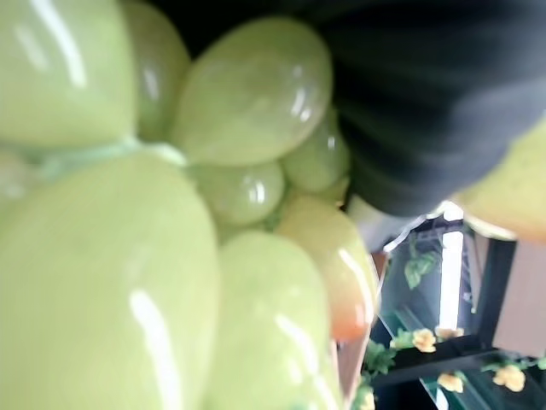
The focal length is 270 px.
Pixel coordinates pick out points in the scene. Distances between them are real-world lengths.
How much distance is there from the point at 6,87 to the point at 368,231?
93 mm

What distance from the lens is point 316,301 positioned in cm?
6.8

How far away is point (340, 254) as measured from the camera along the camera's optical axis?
8.0 centimetres

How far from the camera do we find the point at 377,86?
6.1 centimetres

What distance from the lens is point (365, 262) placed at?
8.4cm

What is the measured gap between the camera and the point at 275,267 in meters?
0.065

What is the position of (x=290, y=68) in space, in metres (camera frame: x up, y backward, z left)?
(0.033, -0.058, -0.003)

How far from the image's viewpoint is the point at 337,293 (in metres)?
0.080

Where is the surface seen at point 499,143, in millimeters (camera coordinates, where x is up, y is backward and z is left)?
(19, -65, -54)

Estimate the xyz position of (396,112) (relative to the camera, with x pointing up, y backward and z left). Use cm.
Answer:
(2.5, -6.2, -2.7)

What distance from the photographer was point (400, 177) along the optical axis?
0.073 m

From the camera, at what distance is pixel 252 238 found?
0.069 m

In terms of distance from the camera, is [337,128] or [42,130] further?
[337,128]

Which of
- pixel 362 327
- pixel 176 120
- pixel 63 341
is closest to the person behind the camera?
pixel 63 341

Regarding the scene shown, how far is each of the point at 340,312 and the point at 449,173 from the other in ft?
0.162

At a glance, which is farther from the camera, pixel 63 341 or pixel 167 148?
pixel 167 148

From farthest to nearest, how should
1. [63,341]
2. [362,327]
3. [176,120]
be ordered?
1. [362,327]
2. [176,120]
3. [63,341]

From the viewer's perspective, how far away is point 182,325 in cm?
5.0

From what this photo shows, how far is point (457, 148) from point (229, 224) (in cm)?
6.0

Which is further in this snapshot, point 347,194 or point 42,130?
point 347,194

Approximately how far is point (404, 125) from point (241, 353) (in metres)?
0.063

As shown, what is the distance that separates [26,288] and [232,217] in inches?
1.68

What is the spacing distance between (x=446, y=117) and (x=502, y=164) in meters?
0.061
